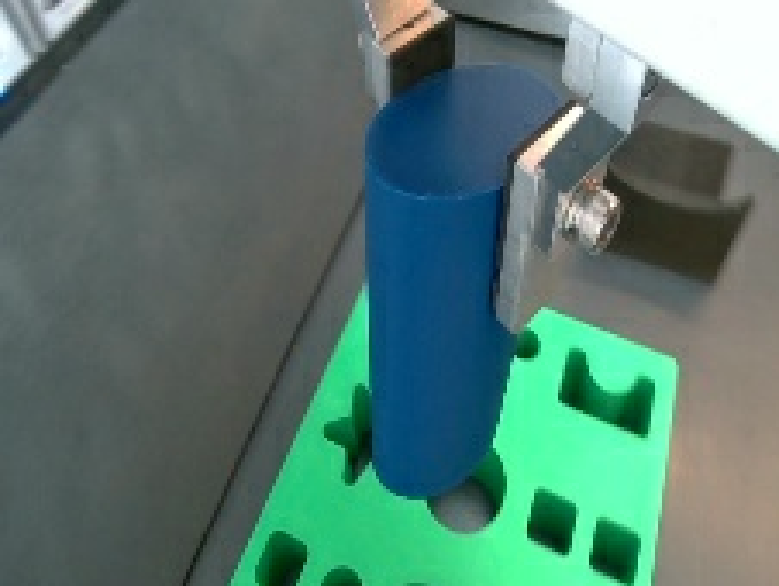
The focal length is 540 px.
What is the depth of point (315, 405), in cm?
36.8
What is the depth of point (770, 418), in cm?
41.6
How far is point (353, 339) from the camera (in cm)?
39.2
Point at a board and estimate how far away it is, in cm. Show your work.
Pixel: (346, 518)
Edges: (261, 513), (654, 564)
Size in pixels = sqrt((654 - 261)^2 + (564 - 513)^2) = 396 px
Physical size: about 23.9 cm
Distance from the camera = focal length * physical size / size in pixels = 540 * 23.9 / 396 = 32.6 cm
